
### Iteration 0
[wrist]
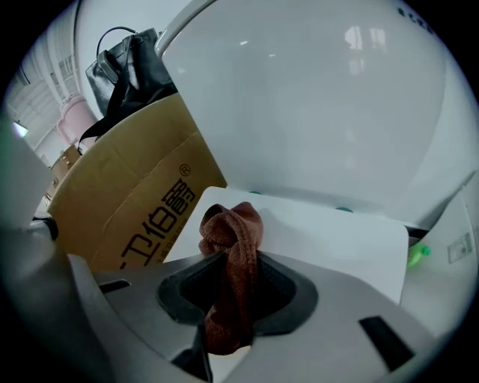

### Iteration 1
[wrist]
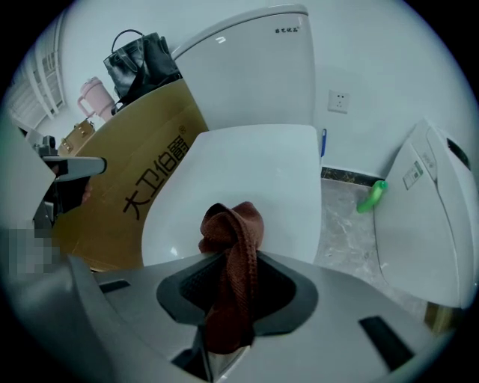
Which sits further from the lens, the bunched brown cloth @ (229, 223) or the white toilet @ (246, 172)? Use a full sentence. Comparing the white toilet @ (246, 172) with the bunched brown cloth @ (229, 223), the object at greater depth is the white toilet.
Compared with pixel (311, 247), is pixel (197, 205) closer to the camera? no
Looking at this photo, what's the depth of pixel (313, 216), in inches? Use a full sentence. Measured from the camera, pixel (313, 216) is 5.6 inches away.
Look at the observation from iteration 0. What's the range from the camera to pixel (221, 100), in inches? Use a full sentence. The distance from the camera to pixel (221, 100) is 4.7 inches.
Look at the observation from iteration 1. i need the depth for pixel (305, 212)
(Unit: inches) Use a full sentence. The distance from the camera to pixel (305, 212) is 5.9 inches.
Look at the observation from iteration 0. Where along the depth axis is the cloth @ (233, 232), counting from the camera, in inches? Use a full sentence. The image puts the cloth @ (233, 232) at a depth of 4.2 inches.
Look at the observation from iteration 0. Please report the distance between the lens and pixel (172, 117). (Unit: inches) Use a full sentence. Seen from the camera, pixel (172, 117) lies at a depth of 8.7 inches.
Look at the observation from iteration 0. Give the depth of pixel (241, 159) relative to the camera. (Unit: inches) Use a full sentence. The distance from the camera to pixel (241, 159) is 7.4 inches.
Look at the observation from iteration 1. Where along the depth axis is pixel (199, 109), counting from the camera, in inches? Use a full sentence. The camera is separated from pixel (199, 109) by 12.5 inches.
